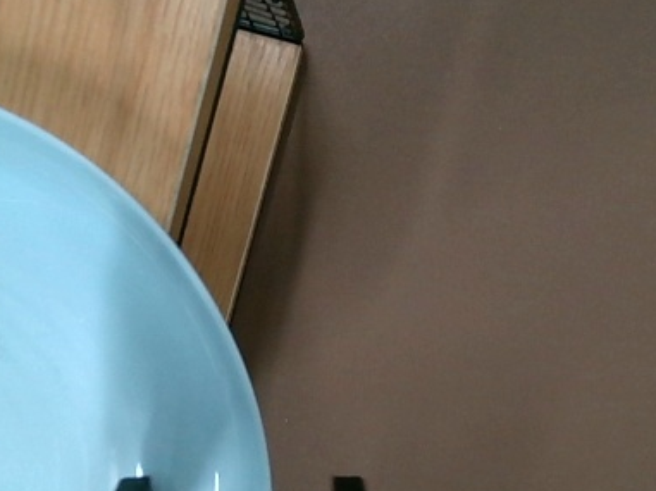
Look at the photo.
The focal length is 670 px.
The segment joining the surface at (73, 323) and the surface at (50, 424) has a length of 1.1 inches.
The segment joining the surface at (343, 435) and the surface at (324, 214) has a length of 4.2 inches.
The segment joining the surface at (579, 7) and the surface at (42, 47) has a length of 9.3 inches.
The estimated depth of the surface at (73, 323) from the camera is 5.9 inches.
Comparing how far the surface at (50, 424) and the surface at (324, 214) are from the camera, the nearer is the surface at (50, 424).
